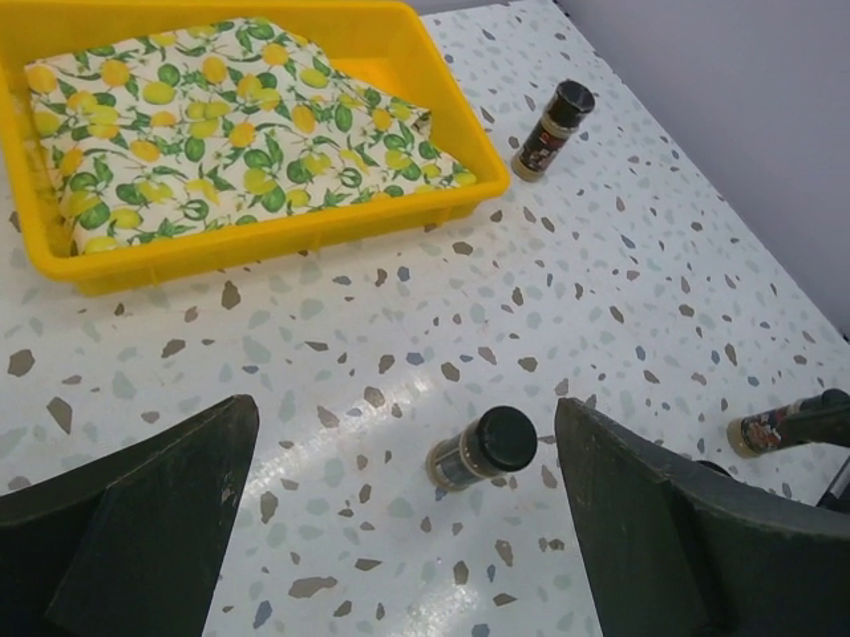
To grasp the bottle at (571, 105), the jaws have to slide right.
In the gripper's forward direction, the gap from the tips to the bottle at (571, 105) measures 393 mm.
